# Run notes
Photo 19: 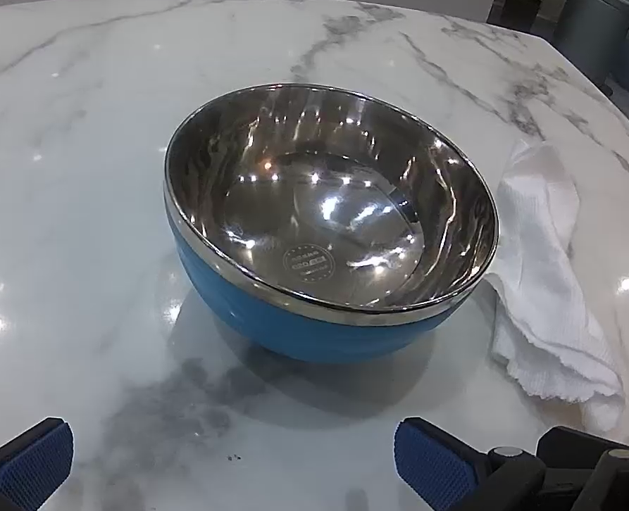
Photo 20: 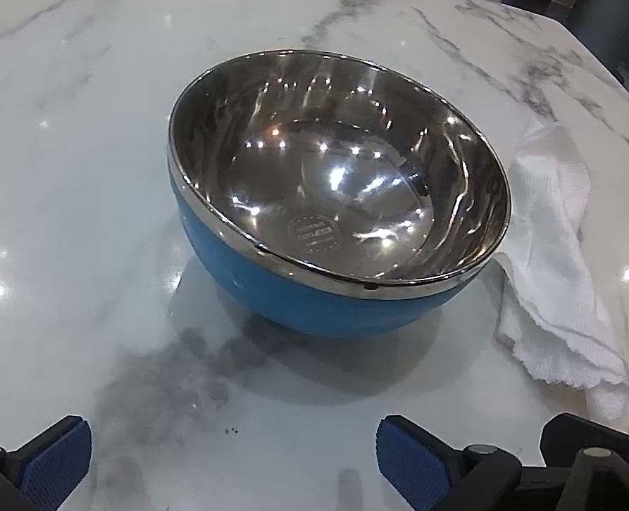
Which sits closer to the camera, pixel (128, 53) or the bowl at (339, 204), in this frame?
The bowl at (339, 204).
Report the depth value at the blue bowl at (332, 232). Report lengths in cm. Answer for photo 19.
21.3 cm.
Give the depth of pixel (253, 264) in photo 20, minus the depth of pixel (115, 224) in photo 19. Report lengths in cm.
-9.0 cm.
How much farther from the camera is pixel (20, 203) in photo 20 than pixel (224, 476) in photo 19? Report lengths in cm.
4.5 cm.
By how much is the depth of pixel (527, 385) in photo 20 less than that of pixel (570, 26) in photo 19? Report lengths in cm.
131.2 cm.
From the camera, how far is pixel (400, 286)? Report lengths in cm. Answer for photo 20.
15.2 cm.
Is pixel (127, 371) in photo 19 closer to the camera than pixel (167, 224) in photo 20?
Yes.
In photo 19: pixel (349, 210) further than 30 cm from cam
No.
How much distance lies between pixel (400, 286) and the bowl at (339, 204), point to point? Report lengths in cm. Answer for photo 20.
6.5 cm.
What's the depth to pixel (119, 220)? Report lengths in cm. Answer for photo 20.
22.7 cm.
